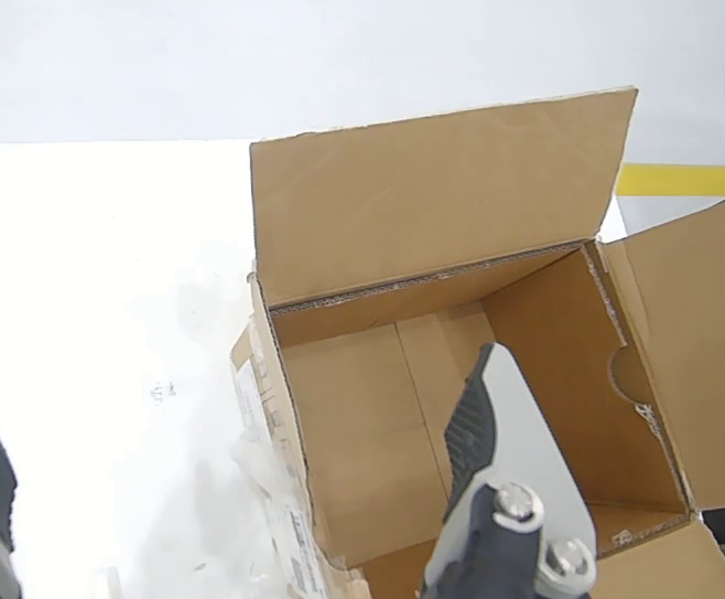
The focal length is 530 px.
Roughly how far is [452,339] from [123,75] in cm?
114.3

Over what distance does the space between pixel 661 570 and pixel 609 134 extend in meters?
0.325

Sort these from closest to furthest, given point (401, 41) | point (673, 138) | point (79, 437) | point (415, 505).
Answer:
point (79, 437)
point (415, 505)
point (401, 41)
point (673, 138)

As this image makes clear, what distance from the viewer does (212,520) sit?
18.70 inches

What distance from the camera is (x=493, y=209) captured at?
0.436 m

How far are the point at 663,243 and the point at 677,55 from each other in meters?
1.814

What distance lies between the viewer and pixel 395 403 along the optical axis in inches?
22.31

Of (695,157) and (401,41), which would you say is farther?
(695,157)

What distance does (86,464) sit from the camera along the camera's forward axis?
44.3 cm

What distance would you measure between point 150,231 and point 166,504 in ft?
0.917

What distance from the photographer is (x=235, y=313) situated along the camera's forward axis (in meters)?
0.539

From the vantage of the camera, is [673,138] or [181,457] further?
[673,138]

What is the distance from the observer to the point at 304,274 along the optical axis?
0.384 meters

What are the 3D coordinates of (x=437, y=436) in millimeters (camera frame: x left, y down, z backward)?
(-76, 141, -574)

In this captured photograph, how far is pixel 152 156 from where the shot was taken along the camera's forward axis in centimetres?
55.3

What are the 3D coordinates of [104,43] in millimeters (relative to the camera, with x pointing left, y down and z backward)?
(658, -678, -1275)

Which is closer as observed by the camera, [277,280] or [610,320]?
[277,280]

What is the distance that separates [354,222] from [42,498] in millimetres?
370

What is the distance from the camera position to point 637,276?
497 mm

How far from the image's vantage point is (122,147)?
54.2cm

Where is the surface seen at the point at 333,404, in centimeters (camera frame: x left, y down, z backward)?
(2.8, 10.6, -54.2)

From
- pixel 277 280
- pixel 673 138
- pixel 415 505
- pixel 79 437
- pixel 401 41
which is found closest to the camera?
pixel 277 280

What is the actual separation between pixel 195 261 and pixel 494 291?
0.319 meters
